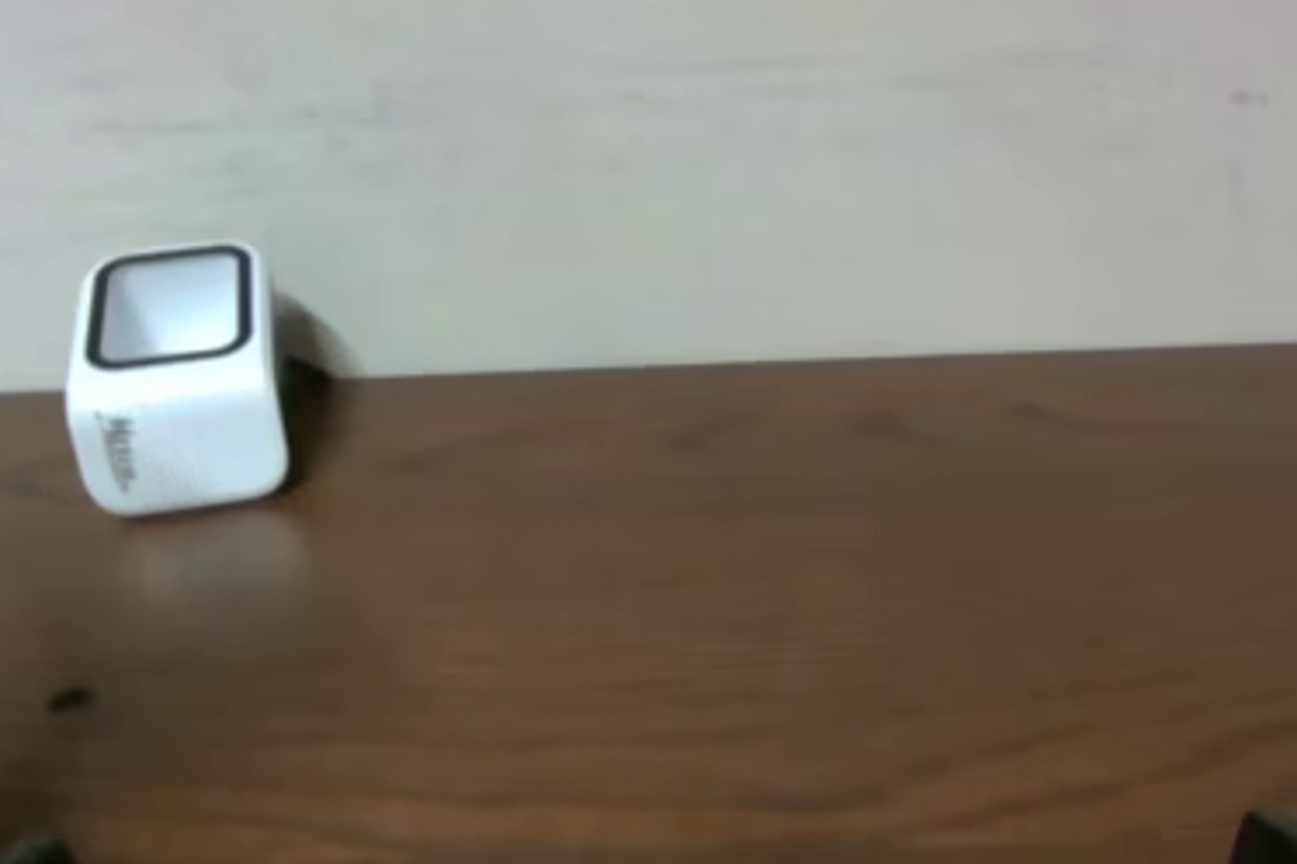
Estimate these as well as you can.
Could a parallel gripper set to 100 mm close around the small white box at [178, 369]?
Answer: yep
How far away from the viewer does the small white box at [178, 369] sit, in millimetres?
Answer: roughly 471 mm
